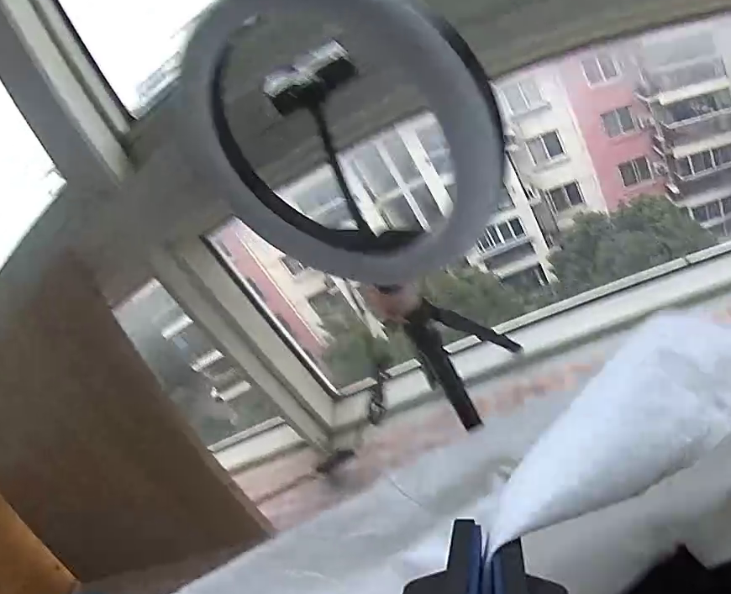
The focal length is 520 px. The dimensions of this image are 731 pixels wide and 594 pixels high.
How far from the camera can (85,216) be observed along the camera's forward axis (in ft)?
1.571

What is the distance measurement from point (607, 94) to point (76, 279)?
56.8 cm

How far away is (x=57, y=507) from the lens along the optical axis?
0.708 metres

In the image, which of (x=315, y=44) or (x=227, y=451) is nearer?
(x=315, y=44)

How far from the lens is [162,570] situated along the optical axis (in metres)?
0.679

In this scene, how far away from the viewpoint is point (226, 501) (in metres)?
0.599

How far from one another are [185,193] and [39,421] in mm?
423

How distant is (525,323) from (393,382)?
0.609 feet

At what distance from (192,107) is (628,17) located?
0.321 metres

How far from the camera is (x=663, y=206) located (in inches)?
19.61

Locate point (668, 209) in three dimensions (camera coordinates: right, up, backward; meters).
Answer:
(0.322, 0.110, -0.500)

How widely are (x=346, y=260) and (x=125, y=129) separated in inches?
10.84

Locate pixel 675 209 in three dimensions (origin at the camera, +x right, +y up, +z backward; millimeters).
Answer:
(331, 111, -498)

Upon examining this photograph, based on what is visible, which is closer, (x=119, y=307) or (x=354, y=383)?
(x=119, y=307)

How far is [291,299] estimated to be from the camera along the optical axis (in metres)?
0.624

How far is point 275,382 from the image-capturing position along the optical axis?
2.122ft

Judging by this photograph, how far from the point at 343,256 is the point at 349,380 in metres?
0.303

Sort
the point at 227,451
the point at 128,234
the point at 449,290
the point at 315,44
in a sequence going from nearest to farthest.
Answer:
the point at 315,44 → the point at 128,234 → the point at 449,290 → the point at 227,451

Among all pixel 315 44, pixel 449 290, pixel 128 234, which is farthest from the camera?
pixel 449 290

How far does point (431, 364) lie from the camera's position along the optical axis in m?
0.474

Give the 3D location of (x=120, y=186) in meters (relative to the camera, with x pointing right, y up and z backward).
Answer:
(-0.243, 0.117, -0.466)

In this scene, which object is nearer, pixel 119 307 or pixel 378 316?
pixel 378 316

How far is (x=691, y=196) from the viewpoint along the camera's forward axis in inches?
19.10
